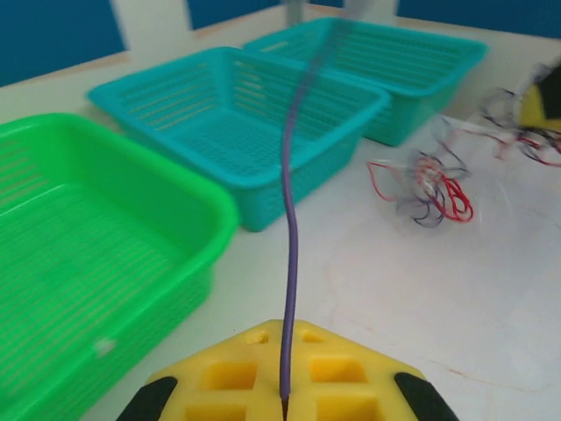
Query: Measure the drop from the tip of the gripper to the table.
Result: 20.1 cm.
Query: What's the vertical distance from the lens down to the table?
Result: 28.9 cm.
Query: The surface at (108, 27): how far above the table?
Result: 16.2 cm.
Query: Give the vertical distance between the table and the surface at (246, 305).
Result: 0.0 cm.
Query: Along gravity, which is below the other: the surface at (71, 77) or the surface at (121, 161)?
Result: The surface at (121, 161).
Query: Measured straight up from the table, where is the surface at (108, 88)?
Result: 10.1 cm.
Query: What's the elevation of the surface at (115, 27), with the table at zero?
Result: 16.0 cm.
